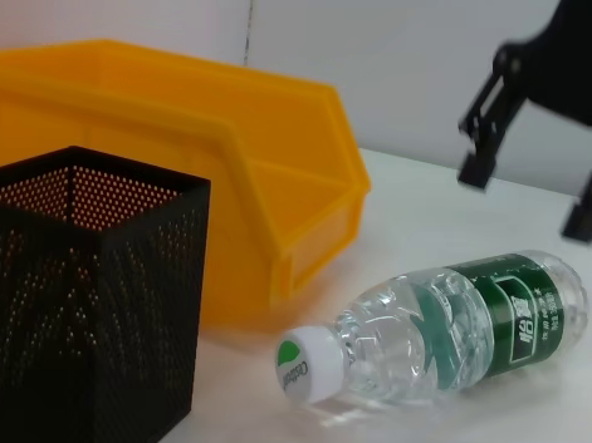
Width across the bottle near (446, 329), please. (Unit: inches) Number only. 2.3
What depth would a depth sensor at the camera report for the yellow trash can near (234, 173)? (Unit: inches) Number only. 14.7
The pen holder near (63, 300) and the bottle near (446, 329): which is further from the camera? bottle
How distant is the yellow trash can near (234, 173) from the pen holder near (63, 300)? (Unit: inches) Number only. 4.8
